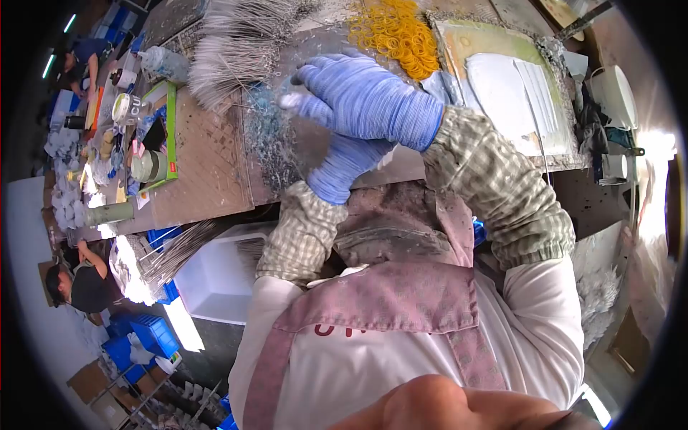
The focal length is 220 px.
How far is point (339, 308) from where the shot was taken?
0.225 metres

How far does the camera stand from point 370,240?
38.6cm

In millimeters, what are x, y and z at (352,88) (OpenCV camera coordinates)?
(7, -110, 180)

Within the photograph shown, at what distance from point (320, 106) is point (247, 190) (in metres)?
0.329

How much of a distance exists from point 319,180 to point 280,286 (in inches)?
6.13

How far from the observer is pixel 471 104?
0.361 meters

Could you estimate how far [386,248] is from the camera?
1.187ft

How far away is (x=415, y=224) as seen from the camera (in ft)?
1.413

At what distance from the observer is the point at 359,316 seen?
0.212 meters

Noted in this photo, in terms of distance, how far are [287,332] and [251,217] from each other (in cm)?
68.0

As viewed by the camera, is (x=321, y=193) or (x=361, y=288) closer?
(x=361, y=288)

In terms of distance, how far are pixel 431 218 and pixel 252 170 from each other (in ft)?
1.318

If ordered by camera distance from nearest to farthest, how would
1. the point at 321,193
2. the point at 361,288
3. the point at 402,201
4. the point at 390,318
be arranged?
the point at 390,318, the point at 361,288, the point at 321,193, the point at 402,201

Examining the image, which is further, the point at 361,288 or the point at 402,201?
the point at 402,201

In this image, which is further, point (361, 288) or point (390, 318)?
point (361, 288)

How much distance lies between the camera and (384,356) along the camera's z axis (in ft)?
0.569

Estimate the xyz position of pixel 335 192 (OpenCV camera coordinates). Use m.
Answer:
(-0.013, -0.022, 0.288)

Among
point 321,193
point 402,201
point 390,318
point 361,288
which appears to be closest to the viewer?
point 390,318

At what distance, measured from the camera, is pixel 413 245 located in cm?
36.9

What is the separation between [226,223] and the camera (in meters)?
0.746

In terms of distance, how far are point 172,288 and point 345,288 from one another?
993 millimetres

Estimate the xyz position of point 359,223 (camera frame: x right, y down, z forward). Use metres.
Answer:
(0.031, 0.031, 0.473)

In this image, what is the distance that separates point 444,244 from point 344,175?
254 mm
